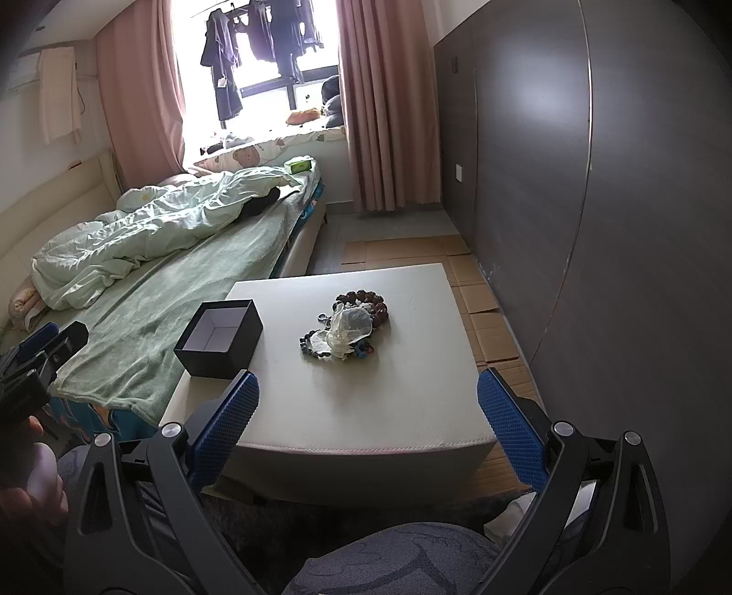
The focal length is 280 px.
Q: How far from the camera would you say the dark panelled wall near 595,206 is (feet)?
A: 1.4 feet
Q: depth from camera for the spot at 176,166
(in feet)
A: 5.2 feet
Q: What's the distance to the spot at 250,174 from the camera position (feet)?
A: 3.2 feet
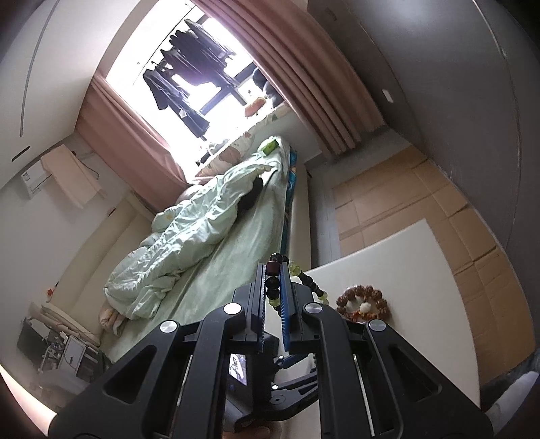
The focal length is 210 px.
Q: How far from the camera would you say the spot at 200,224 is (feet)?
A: 3.1 feet
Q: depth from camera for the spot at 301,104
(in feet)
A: 4.6 feet
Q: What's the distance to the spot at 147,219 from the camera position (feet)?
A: 7.9 feet
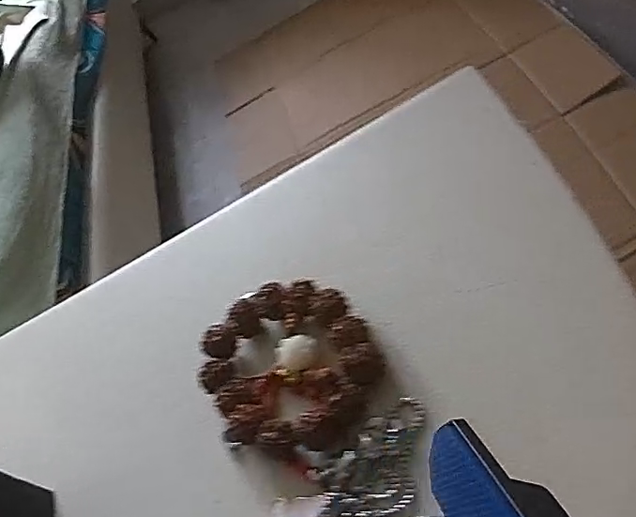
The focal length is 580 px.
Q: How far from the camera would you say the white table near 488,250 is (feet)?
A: 0.9 feet
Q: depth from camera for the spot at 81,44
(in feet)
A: 3.4 feet
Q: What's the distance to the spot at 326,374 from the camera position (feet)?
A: 0.8 feet
